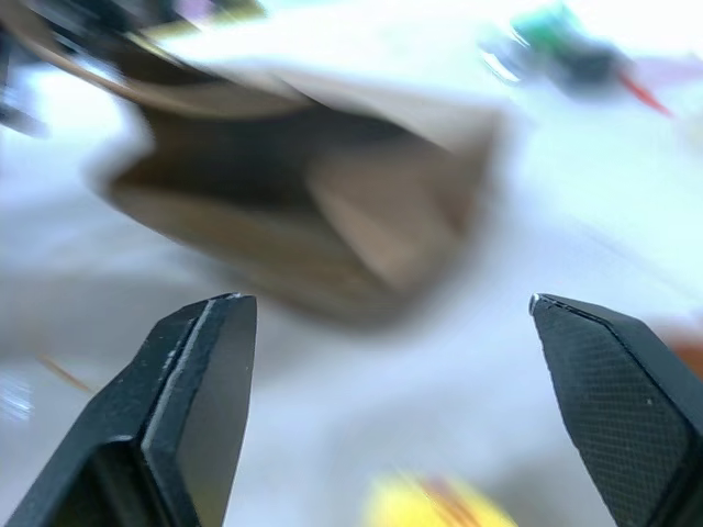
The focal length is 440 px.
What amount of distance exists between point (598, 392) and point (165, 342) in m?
0.074

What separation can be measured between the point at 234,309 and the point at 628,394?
2.67 inches

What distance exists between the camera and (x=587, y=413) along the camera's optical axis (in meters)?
0.080

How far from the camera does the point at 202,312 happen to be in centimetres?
7.7

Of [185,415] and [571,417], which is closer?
[185,415]

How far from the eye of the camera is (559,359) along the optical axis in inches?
3.57

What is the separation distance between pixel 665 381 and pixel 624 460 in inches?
0.62

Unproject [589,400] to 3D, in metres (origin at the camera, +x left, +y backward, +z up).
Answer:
(-0.044, -0.079, -0.025)

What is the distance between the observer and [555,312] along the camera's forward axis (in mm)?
93

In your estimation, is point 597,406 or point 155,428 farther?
point 597,406

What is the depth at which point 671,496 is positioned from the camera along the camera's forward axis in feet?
0.199

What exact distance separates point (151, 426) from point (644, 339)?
0.076 m

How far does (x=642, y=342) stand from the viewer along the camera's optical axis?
70mm

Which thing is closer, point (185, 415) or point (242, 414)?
point (185, 415)

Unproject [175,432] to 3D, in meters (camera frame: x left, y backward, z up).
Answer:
(0.022, -0.056, -0.022)

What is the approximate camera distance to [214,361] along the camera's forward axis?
68 millimetres

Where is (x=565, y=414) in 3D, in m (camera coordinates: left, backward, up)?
(-0.045, -0.089, -0.031)

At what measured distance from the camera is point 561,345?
0.296 ft

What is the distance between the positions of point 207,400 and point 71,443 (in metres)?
0.018

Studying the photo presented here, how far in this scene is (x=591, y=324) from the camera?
7.8cm
